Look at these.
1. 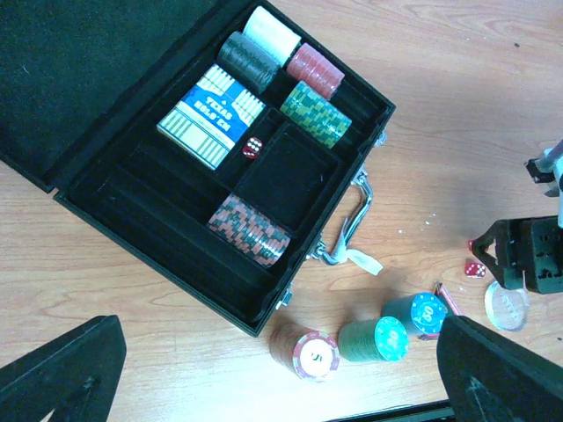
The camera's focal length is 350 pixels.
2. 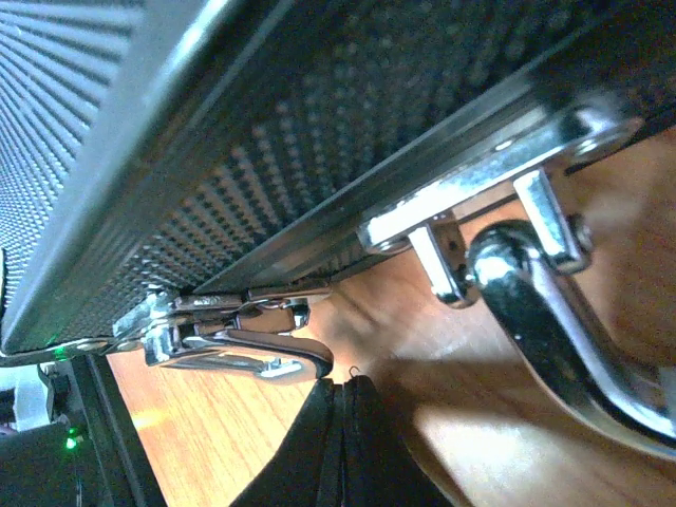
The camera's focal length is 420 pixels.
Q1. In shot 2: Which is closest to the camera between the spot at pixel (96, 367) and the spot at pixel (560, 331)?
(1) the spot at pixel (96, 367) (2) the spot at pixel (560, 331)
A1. 2

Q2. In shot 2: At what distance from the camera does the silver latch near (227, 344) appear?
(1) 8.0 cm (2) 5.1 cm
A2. 1

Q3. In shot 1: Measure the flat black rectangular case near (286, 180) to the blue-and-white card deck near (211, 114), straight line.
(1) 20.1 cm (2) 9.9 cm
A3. 2

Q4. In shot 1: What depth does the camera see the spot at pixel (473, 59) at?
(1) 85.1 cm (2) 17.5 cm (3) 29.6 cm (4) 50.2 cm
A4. 4

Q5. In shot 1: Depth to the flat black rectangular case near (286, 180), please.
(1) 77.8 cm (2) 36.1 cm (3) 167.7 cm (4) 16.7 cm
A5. 2

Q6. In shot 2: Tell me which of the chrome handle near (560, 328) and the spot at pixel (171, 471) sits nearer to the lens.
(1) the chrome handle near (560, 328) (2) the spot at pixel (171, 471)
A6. 1

